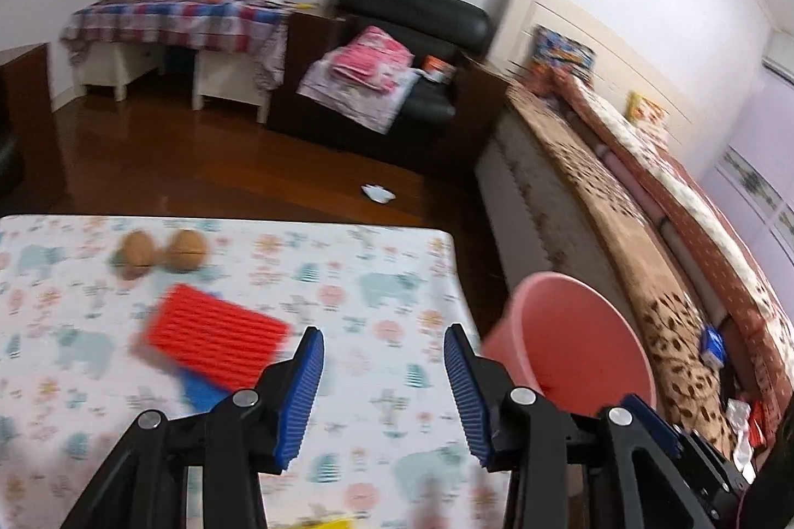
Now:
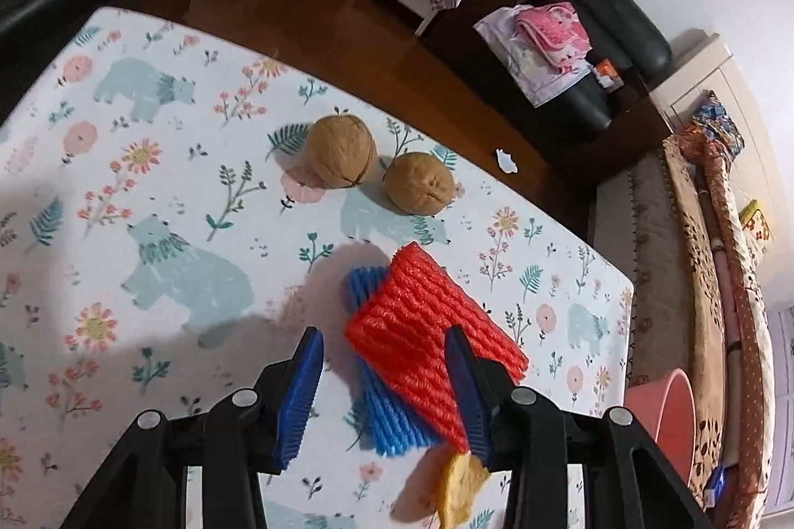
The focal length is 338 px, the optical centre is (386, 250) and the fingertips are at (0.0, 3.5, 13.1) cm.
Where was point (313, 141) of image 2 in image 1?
[126, 254]
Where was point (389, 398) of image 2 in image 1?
[193, 375]
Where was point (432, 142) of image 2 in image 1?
[200, 220]
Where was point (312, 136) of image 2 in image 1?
[121, 251]
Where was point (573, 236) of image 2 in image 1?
[342, 229]
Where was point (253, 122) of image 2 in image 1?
[97, 256]
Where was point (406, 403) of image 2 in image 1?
[202, 375]
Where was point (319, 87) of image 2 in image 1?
[127, 221]
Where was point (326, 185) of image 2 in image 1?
[141, 275]
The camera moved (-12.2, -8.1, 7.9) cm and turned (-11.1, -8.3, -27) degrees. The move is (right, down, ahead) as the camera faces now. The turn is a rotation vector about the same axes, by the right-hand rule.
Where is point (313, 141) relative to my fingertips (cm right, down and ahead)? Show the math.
In image 1: (126, 254)
Lens distortion: too large to triangulate
Depth by eye ~ 15.5 cm
Right of the camera ~ -3.5 cm
Down from the camera ~ -5.3 cm
From the fingertips = (right, down, depth) - fingertips = (-3.5, -5.3, 15.5) - (0.0, 3.5, 13.1) = (-3.5, -8.8, 2.4) cm
Would closing now pinch that exact spot? no
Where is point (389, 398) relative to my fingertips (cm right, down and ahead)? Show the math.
In image 1: (193, 375)
Lens distortion: large, but it mostly cancels out here
Corrected for the turn = (193, 375) rotated by (11.1, 8.3, 27) degrees = (239, 222)
Shift in y = 222 - 398 = -176 px
Pixels from centre = 222 - 250 = -28 px
Depth = (focal length * move down - pixels from centre * move ahead) / shift = (338 * (-8.1) - (-28) * 7.9) / (-176) = (-2737.8 - (-221.2)) / (-176) = -2516.6 / (-176) = 14.3 cm
Right of the camera ~ 0.1 cm
Down from the camera ~ 6.7 cm
From the fingertips = (right, down, depth) - fingertips = (0.1, 6.7, 14.3) - (0.0, 3.5, 13.1) = (0.1, 3.2, 1.2) cm
Would closing now pinch that exact spot? no
